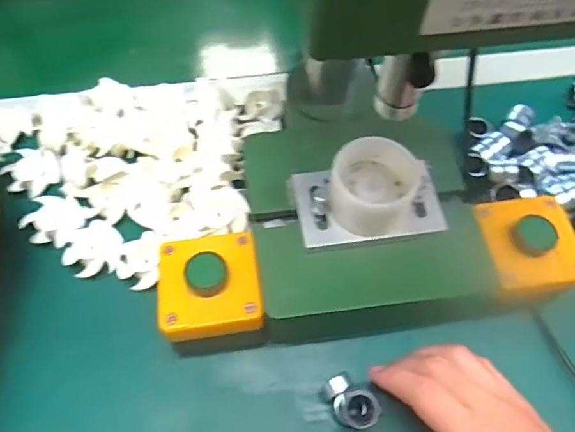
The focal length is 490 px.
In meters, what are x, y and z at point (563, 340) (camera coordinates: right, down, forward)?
(0.208, 0.094, 0.372)

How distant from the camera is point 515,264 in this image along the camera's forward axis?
0.344 metres

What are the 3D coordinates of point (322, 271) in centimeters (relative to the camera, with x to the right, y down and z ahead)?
(2.4, 3.8, 34.2)

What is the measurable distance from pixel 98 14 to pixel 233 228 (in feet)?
2.415

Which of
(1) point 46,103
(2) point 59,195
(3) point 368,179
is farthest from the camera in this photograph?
(1) point 46,103

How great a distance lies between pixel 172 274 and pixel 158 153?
128 mm

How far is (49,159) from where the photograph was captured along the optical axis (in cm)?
43.2

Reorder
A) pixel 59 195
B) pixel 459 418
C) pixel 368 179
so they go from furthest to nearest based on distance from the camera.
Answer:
pixel 59 195 > pixel 368 179 > pixel 459 418

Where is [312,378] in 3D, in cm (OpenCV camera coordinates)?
(1.9, 11.9, 36.3)

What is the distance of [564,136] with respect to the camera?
451 mm

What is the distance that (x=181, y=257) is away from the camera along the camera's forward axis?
33.5 centimetres

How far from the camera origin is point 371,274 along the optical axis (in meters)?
0.351

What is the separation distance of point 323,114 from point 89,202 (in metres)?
0.206

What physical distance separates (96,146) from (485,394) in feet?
1.152

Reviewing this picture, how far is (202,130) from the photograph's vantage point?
436mm

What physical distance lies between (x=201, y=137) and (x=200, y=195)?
6.4 cm

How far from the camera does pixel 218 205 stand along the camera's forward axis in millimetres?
388

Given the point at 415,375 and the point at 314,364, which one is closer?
the point at 415,375

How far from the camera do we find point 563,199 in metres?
0.391

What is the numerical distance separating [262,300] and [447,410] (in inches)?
5.10

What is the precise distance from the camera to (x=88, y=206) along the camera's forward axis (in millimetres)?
409

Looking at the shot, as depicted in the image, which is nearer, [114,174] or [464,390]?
[464,390]

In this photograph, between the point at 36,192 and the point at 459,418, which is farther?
the point at 36,192
